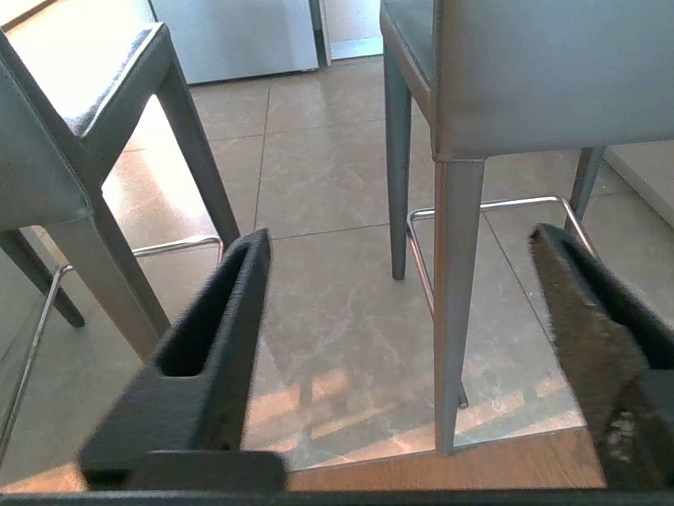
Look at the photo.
<question>Which of the point at <428, 46> or the point at <463, 465> is the shorter distance from the camera?
1) the point at <463, 465>
2) the point at <428, 46></question>
<answer>2) the point at <428, 46></answer>
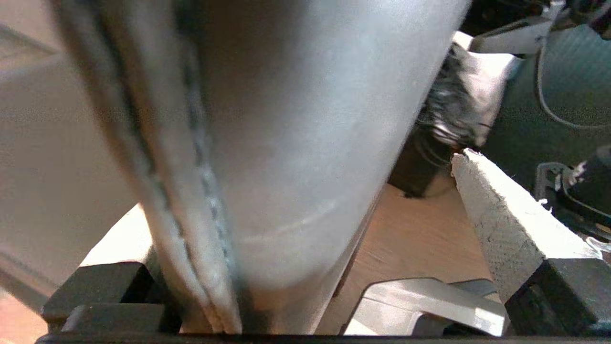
<question>Which of the point at <456, 246> or the point at <442, 195> is the shorter distance from the camera?
1) the point at <442, 195>
2) the point at <456, 246></question>
<answer>2) the point at <456, 246></answer>
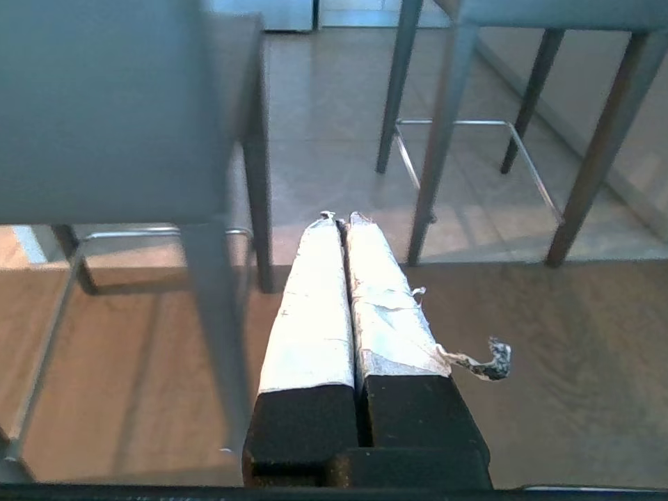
<question>Which of the point at <553, 220> or the point at <332, 43> is the shorter distance from the camera?
1) the point at <553, 220>
2) the point at <332, 43></question>
<answer>1) the point at <553, 220></answer>
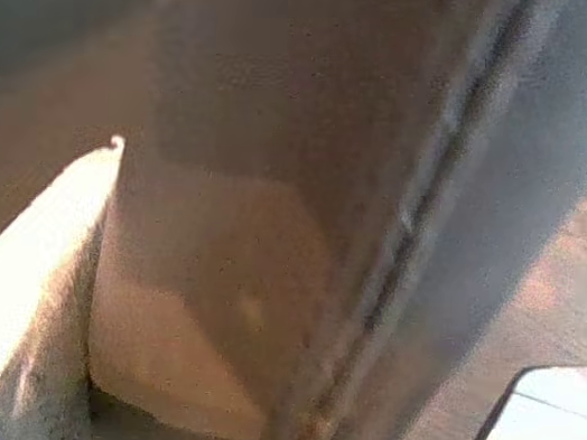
<question>Which of the point at <491, 375> or the point at <549, 404> is the shorter distance from the camera?
1) the point at <549, 404>
2) the point at <491, 375></question>
<answer>1) the point at <549, 404></answer>
